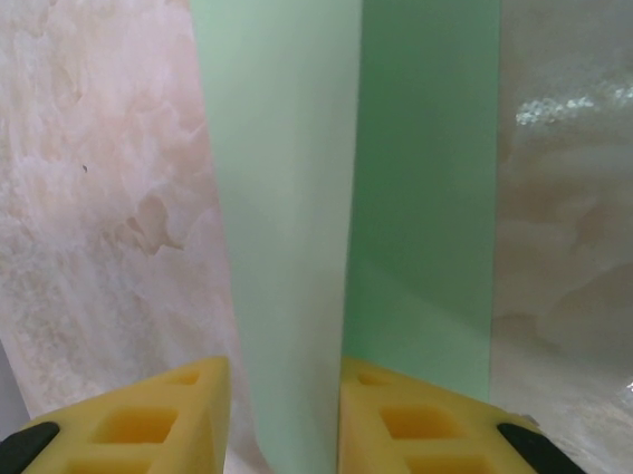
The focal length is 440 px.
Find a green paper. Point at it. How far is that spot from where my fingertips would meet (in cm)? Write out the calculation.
Where the fingertips would meet: pixel (280, 376), depth ~ 9.3 cm
Green paper: pixel (416, 317), depth ~ 11.4 cm
Ahead = object depth - fingertip depth = 11.4 - 9.3 = 2.1 cm
Right of the fingertips ~ 3.6 cm
Down from the fingertips ~ -0.8 cm
Distance = sqrt(ahead**2 + right**2 + down**2) = sqrt(2.1**2 + 3.6**2 + (-0.8)**2) = 4.2 cm
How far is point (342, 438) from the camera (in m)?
0.075
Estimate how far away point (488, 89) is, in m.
0.088
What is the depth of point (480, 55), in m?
0.087
